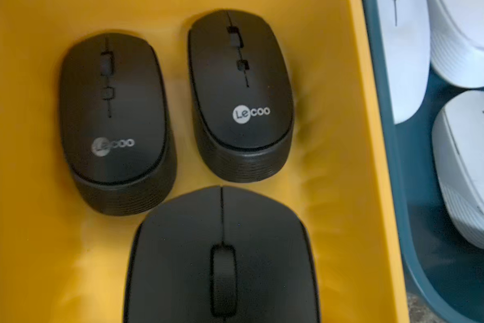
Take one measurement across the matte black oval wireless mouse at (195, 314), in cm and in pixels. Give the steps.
Physical size ~ 5.2 cm
Endpoints: (124, 314), (318, 314)
Size in the image = 318 - 124 = 194 px
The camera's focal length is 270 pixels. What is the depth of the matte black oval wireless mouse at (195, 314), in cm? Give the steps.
Distance = focal length * physical size / size in the image = 270 * 5.2 / 194 = 7.2 cm
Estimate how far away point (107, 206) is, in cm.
14.7
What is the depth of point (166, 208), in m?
0.08
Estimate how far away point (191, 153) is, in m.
0.17
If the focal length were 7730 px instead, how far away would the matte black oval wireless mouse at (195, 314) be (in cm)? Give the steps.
Distance = focal length * physical size / size in the image = 7730 * 5.2 / 194 = 207.2 cm
